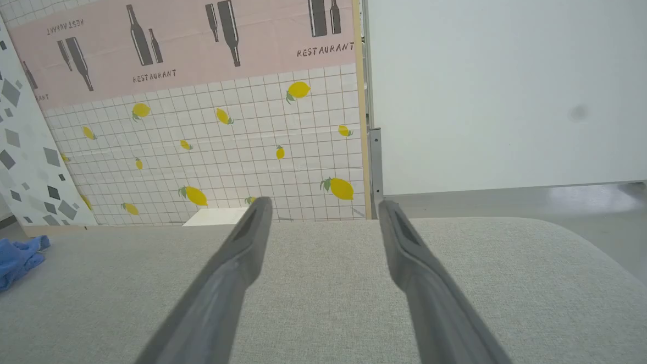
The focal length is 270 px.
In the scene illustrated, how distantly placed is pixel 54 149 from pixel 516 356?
1.561 m

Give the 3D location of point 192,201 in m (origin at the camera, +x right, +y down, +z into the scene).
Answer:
(-0.531, 0.079, 1.086)

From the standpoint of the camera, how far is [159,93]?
91.3 centimetres

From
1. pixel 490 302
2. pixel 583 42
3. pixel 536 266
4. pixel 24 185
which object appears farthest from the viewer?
pixel 24 185

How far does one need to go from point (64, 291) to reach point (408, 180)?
3.371ft

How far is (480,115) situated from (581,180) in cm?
46.9

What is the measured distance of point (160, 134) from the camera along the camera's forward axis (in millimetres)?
979

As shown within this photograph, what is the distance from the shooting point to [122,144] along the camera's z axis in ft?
3.336

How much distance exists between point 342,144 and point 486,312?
2.258ft

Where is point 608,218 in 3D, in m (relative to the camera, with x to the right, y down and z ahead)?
(1.059, 0.136, 0.993)

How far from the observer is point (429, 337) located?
6.4cm

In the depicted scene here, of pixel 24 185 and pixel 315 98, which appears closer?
pixel 315 98

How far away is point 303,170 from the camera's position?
0.960 m

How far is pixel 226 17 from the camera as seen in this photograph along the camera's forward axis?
79.5cm

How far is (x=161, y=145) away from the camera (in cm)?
99.6

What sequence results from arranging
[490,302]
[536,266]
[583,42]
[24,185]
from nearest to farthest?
[490,302]
[536,266]
[583,42]
[24,185]

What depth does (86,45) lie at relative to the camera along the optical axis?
0.872 m

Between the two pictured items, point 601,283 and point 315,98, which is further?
point 315,98

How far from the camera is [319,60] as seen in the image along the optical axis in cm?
81.2

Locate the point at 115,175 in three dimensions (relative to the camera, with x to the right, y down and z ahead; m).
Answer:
(-0.860, -0.026, 1.083)

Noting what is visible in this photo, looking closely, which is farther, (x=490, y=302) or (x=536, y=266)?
(x=536, y=266)

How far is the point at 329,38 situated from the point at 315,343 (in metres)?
0.780

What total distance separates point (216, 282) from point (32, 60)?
142.3 cm
